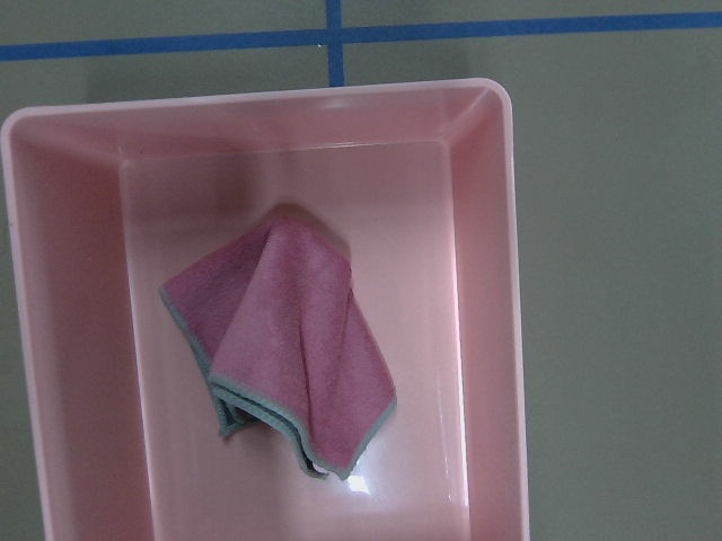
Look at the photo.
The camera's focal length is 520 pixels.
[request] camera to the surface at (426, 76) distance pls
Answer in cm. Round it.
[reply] 35 centimetres or so.
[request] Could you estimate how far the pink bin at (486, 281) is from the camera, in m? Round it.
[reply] It's 0.30 metres away.
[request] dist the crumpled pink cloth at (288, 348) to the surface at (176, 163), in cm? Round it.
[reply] 15 centimetres or so.
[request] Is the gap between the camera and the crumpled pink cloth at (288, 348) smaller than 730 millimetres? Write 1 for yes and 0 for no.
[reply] 1
